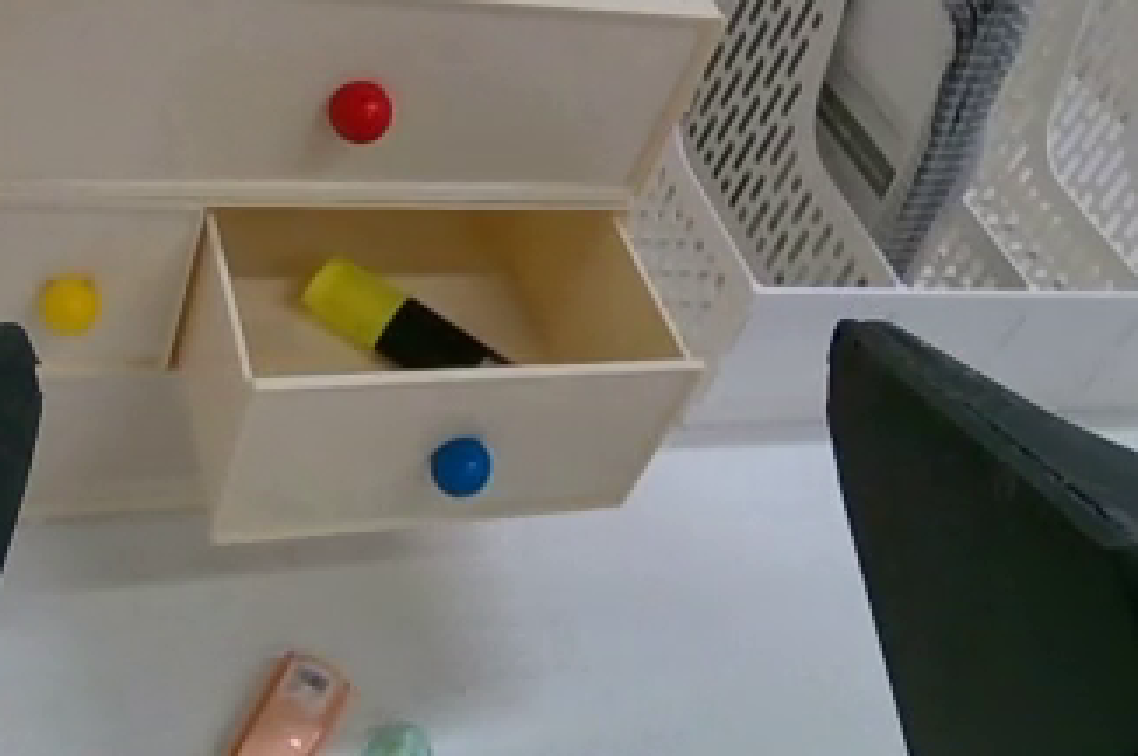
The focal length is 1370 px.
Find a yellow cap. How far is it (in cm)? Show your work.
Pixel: (344, 295)
Edges: (315, 277), (385, 324)
Apparent span = sqrt((385 - 315)^2 + (324 - 277)^2) = 84 px
Actual span: about 3.1 cm
Depth = focal length * actual span / apparent span = 1370 * 3.1 / 84 = 50.6 cm
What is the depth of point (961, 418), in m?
0.11
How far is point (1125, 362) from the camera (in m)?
0.72
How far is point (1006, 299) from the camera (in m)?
0.64
